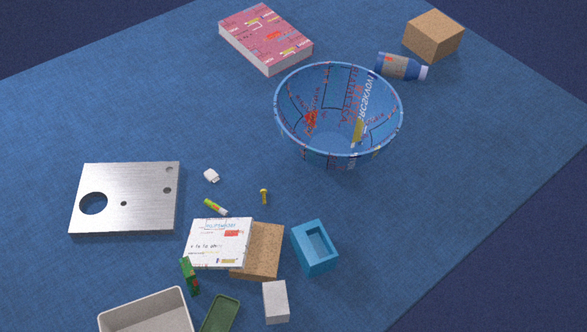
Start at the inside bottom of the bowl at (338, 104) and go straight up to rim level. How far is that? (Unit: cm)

11.2 cm

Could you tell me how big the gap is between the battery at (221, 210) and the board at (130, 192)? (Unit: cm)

4.3 cm

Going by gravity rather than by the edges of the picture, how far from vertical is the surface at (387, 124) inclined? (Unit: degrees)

23 degrees

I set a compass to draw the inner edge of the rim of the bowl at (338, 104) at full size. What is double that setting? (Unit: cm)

20.2 cm

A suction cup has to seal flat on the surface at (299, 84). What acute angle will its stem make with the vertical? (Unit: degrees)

75 degrees

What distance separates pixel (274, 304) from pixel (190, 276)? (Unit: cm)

12.2 cm

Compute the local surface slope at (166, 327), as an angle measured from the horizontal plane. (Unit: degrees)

0 degrees

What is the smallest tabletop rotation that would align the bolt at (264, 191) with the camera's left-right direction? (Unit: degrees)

85 degrees

